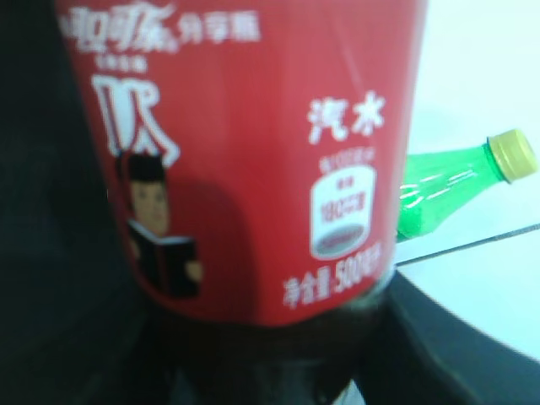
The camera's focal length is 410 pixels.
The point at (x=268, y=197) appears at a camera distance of 6 centimeters.
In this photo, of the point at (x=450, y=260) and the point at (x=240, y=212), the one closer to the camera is the point at (x=240, y=212).
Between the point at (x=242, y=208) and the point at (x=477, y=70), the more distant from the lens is the point at (x=477, y=70).
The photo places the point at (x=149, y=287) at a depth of 7 centimeters.
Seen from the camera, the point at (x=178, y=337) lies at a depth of 8 centimeters.
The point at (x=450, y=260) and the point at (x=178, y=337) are 37 centimeters apart.
